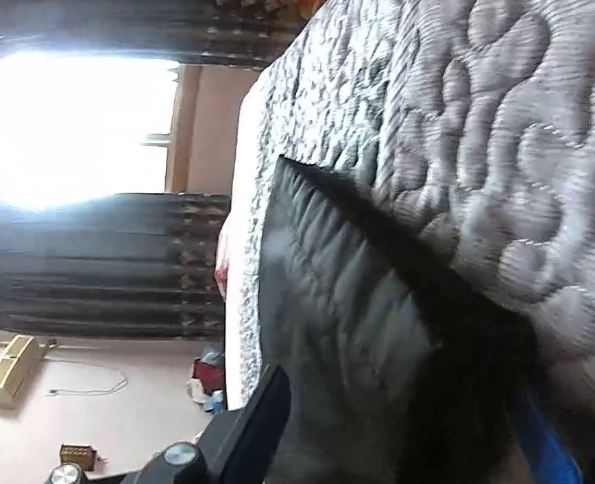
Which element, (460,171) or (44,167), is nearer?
(460,171)

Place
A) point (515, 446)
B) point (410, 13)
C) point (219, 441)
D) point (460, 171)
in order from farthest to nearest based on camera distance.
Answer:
point (410, 13), point (460, 171), point (515, 446), point (219, 441)

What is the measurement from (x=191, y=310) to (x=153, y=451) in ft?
4.481

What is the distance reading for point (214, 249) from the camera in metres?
3.471

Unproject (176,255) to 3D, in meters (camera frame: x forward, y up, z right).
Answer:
(3.448, -0.099, -1.025)

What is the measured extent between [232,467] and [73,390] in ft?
11.645

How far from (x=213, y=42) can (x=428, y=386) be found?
337.2 cm

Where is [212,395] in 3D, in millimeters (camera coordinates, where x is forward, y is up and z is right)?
(2644, -996, -604)

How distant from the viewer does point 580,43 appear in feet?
0.295

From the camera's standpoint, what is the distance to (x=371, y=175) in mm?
217

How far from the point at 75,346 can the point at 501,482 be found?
4.091m

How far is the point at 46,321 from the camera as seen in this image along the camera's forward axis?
10.957 ft

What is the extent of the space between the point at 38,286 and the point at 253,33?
2781mm

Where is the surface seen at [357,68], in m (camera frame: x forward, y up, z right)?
(0.251, 0.110, 0.034)

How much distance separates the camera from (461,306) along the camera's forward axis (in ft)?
0.405

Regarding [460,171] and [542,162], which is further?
[460,171]

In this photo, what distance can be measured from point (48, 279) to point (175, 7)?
245.4 cm

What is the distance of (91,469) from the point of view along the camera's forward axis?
7.200 ft

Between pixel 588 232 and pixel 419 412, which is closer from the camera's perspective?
pixel 588 232

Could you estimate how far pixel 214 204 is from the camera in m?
3.353

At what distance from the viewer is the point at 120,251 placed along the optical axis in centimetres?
335.8

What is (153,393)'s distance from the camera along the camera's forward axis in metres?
3.071

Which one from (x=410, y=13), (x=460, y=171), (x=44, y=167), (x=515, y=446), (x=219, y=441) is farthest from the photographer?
(x=44, y=167)
